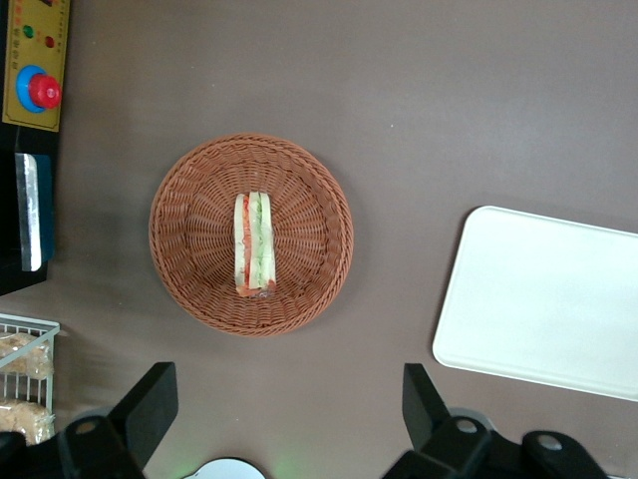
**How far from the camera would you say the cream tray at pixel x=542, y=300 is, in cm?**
About 60.4 cm.

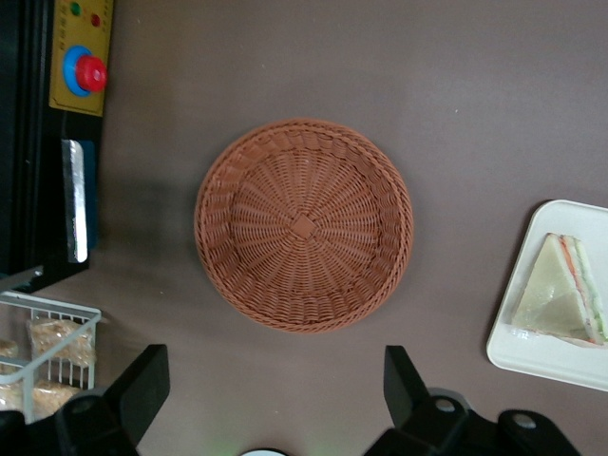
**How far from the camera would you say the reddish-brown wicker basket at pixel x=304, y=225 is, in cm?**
About 52.9 cm.

